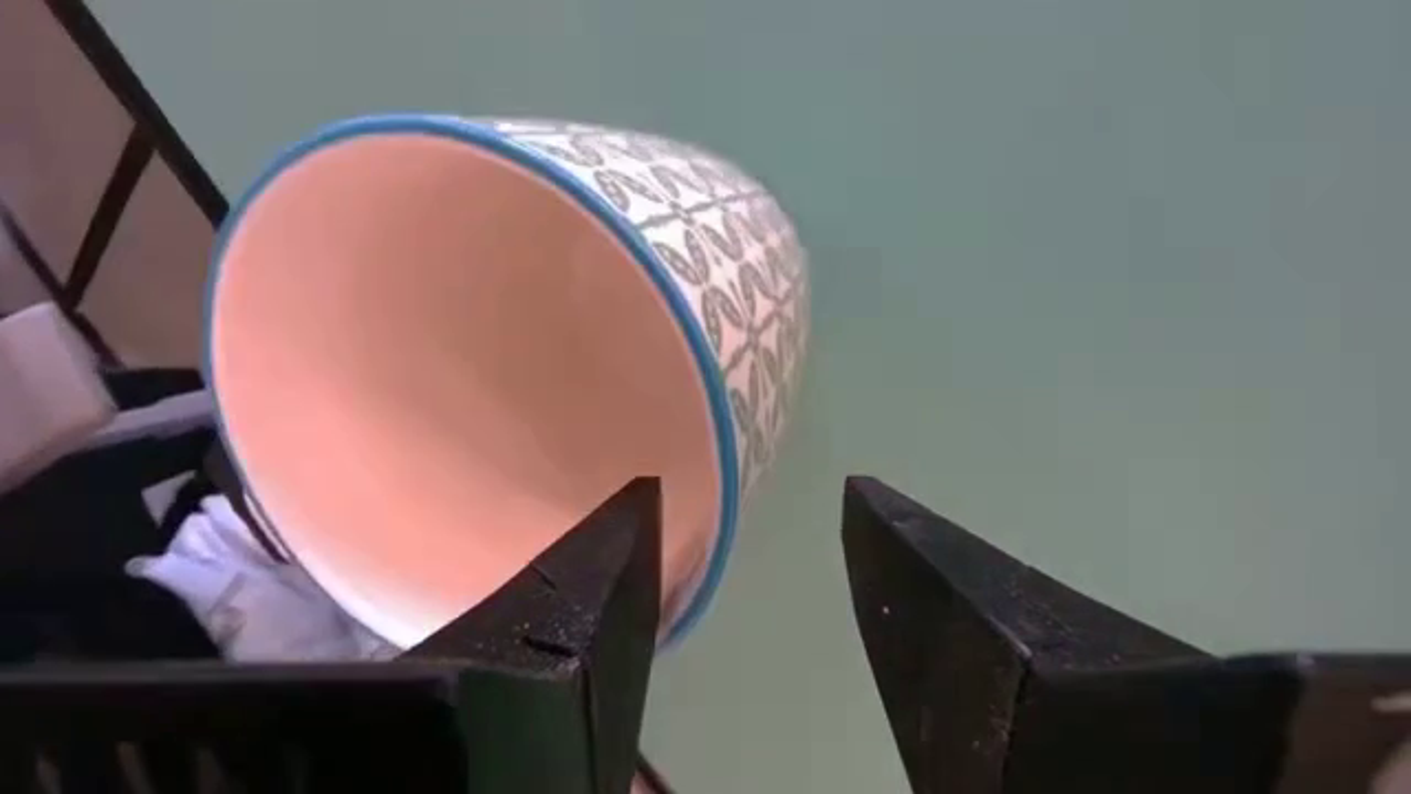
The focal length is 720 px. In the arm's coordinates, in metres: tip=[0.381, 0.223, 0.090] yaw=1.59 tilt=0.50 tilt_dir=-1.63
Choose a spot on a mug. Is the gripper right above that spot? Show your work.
Mug: pixel (408, 371)
Where the gripper would land: (909, 381)
Offset right in the image ≈ -0.071 m
Offset up in the image ≈ 0.015 m
Image right, in the arm's axes = (cos(yaw), sin(yaw)) = (cos(1.59), sin(1.59)) = (-0.019, 1.000)
Image up, in the arm's axes = (-sin(yaw), cos(yaw)) = (-1.000, -0.019)
Move = offset right × image right + offset up × image up = -0.071 × (-0.019, 1.000) + 0.015 × (-1.000, -0.019) = (-0.014, -0.071) m
New position = tip + move = (0.381, 0.223) + (-0.014, -0.071) = (0.367, 0.152) m
Distance to move = √((-0.014)² + (-0.071)²) = 0.072 m
Lined up (within 0.02 m)? 0.072 ≥ 0.02, so no
